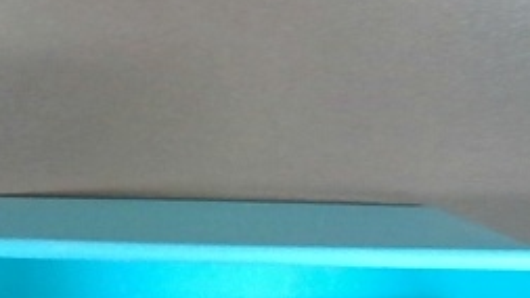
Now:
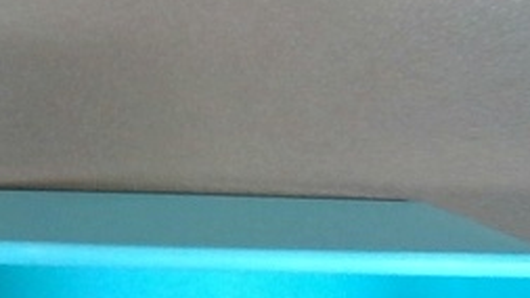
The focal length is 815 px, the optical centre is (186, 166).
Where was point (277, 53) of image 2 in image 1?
[300, 75]
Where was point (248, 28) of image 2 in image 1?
[274, 52]
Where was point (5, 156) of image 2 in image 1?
[59, 167]
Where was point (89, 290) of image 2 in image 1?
[133, 286]
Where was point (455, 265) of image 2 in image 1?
[450, 261]
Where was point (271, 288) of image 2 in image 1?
[296, 284]
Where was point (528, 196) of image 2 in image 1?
[528, 200]
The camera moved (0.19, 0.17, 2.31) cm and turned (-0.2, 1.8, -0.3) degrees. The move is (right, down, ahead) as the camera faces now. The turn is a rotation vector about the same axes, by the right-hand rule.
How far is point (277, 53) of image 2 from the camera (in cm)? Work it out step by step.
Match in image 1: (300, 75)
Lens distortion: small
Without the rotation = (300, 75) rotated by (0.2, -1.8, 0.3) degrees = (275, 73)
Parallax in y = 73 - 53 = 20 px
Pixels from centre = 73 - 166 = -93 px
Depth = (focal length · move down - pixels from centre · move ahead) / parallax = (815 · 0.17 - (-93) · 2.31) / 20 = (138.55 - (-214.83)) / 20 = 353.38 / 20 = 17.7 cm
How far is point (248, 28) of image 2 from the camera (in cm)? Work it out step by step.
Match in image 1: (274, 52)
Lens distortion: small
Without the rotation = (274, 52) rotated by (0.2, -1.8, 0.3) degrees = (249, 50)
Parallax in y = 50 - 28 = 22 px
Pixels from centre = 50 - 166 = -116 px
Depth = (focal length · move down - pixels from centre · move ahead) / parallax = (815 · 0.17 - (-116) · 2.31) / 22 = (138.55 - (-267.96)) / 22 = 406.51 / 22 = 18.5 cm
